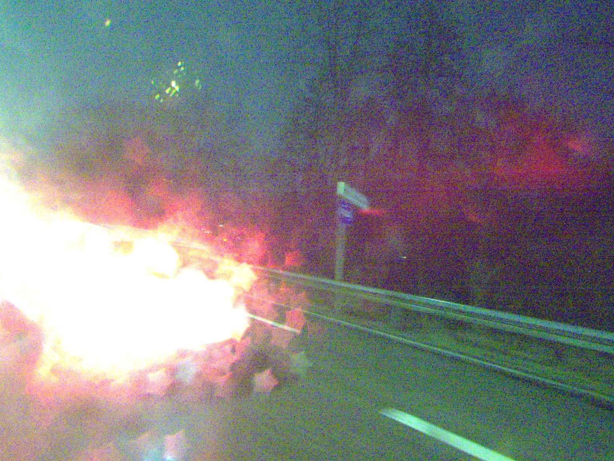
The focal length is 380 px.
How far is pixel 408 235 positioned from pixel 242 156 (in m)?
10.5

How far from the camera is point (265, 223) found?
1067 inches

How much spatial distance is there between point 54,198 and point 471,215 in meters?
45.1

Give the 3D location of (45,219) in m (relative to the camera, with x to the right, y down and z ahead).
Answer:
(-29.05, -1.19, 40.55)

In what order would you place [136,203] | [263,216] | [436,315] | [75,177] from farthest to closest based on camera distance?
[75,177] > [136,203] > [263,216] > [436,315]

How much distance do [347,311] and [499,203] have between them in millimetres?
12232

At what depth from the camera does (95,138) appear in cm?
3705

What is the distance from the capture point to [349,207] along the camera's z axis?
1011 cm

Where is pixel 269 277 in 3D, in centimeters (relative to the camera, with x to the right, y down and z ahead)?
(-108, 130, 1079)

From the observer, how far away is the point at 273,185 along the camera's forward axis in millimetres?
26897

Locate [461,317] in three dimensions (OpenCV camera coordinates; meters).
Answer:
(2.89, 1.57, 7.25)

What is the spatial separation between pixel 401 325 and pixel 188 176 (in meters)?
17.6

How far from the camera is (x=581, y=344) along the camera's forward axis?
6024 millimetres

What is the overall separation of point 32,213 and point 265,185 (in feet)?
161

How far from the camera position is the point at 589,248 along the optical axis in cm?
918

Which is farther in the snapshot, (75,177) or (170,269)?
(75,177)

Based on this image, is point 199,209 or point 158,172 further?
point 158,172

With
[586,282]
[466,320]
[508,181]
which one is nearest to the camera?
[466,320]

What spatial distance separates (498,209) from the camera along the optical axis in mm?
19082

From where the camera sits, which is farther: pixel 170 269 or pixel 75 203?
pixel 75 203

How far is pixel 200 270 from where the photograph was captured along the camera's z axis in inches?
154

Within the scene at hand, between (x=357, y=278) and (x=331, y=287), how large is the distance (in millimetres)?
2152

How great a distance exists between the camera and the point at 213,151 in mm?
21026
